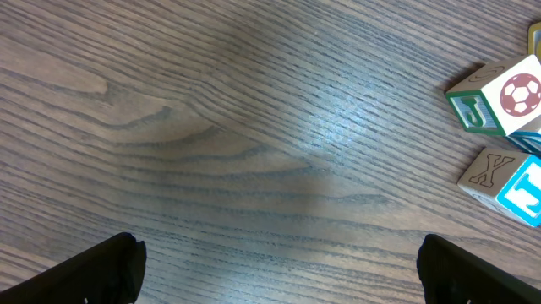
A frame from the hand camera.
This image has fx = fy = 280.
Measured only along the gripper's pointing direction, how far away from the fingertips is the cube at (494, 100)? about 6 centimeters
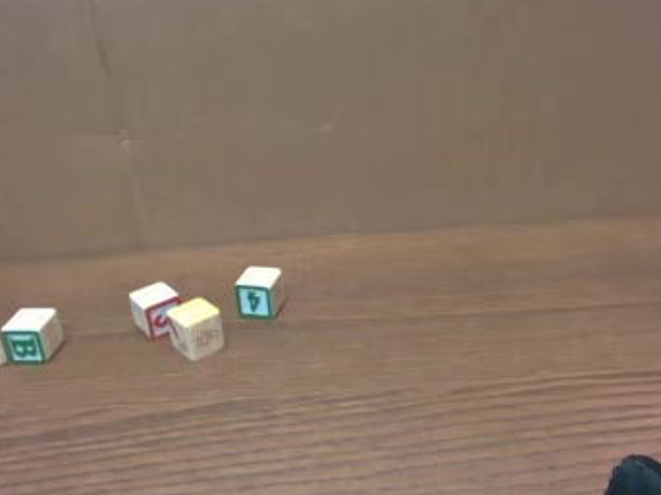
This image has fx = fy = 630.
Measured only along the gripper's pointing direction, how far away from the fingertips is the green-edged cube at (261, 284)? about 36 centimeters
